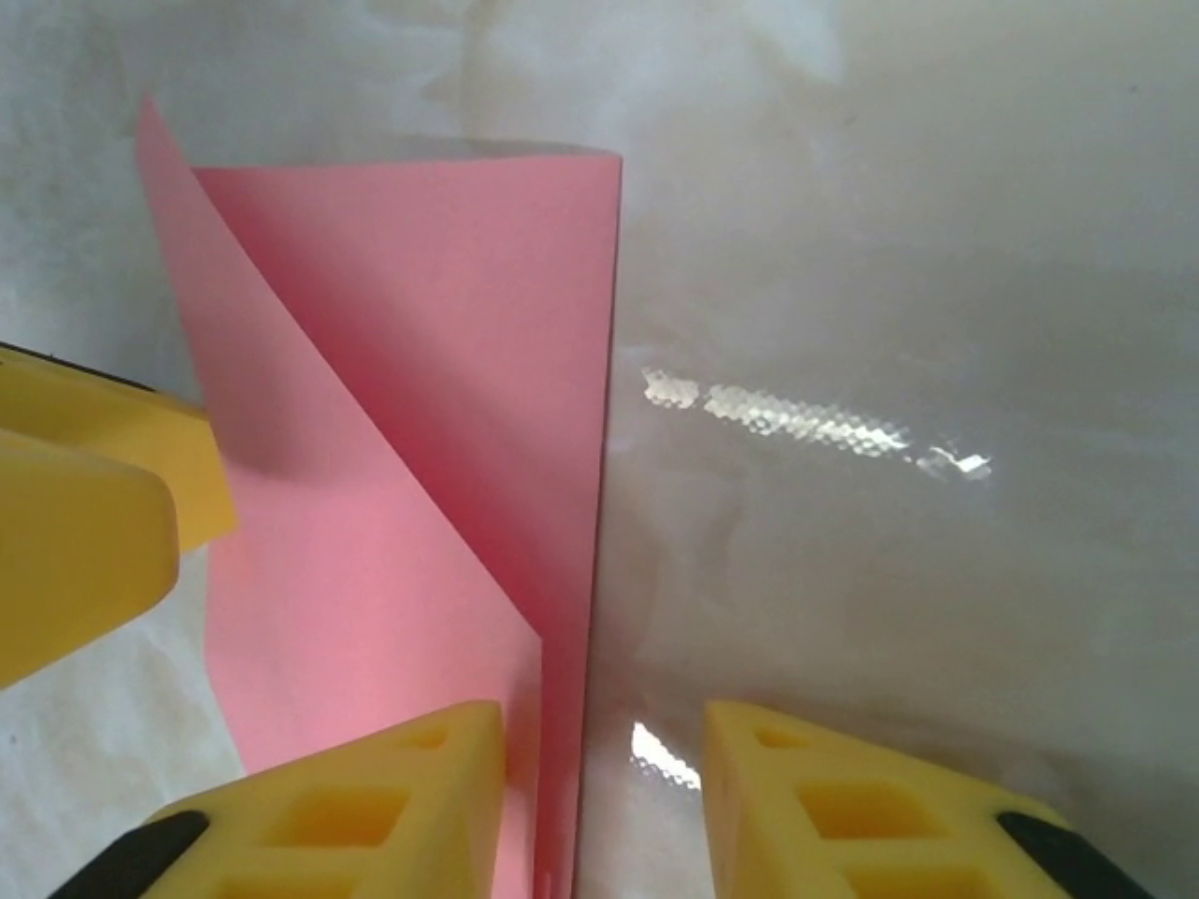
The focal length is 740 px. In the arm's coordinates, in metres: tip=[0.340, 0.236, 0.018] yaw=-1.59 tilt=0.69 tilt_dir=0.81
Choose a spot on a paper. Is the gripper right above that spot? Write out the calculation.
Paper: pixel (414, 373)
Spot straight below the gripper: (630, 719)
Error right in the picture ≈ -0.036 m
Error up in the picture ≈ 0.048 m
Picture right, in the arm's axes = (cos(yaw), sin(yaw)) = (cos(-1.59), sin(-1.59)) = (-0.019, -1.000)
Picture up, in the arm's axes = (-sin(yaw), cos(yaw)) = (1.000, -0.019)
Move = error right × picture right + error up × picture up = -0.036 × (-0.019, -1.000) + 0.048 × (1.000, -0.019) = (0.049, 0.035) m
Target = tip + move = (0.340, 0.236) + (0.049, 0.035) = (0.389, 0.271) m
Distance to move = √(0.049² + 0.035²) = 0.060 m
Lined up (within 0.02 m)? 0.060 ≥ 0.02, so no
